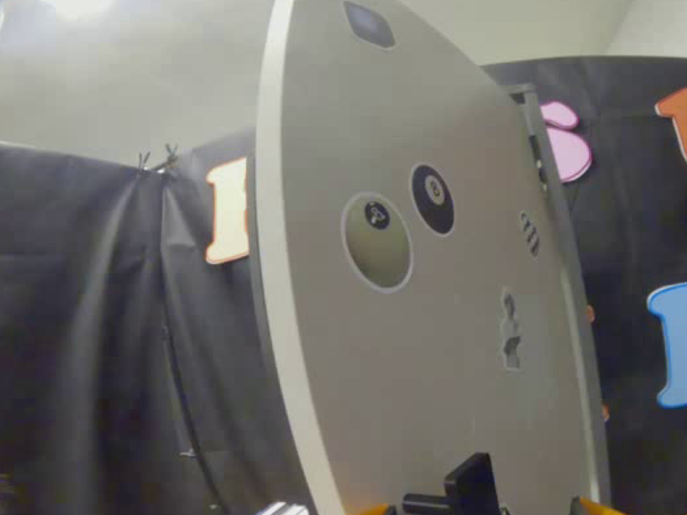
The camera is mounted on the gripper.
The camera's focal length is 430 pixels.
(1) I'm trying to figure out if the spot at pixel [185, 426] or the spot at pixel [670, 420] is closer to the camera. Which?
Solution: The spot at pixel [670, 420]
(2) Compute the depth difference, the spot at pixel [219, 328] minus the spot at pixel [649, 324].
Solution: 0.365 m
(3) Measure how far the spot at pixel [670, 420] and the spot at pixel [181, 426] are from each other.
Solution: 1.235 m
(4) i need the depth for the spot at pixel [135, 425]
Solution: 0.976 m
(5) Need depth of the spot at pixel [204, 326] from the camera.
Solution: 1.064 m
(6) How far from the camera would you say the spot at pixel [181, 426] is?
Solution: 1.067 m
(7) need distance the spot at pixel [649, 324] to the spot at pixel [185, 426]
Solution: 1.187 m
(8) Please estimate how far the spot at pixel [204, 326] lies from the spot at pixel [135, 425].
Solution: 0.365 m
